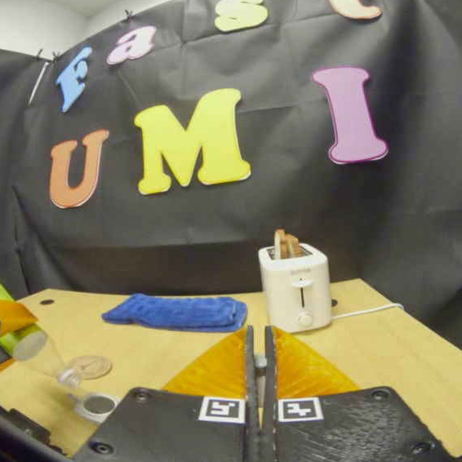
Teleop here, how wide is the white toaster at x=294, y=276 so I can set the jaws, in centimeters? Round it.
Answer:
12cm
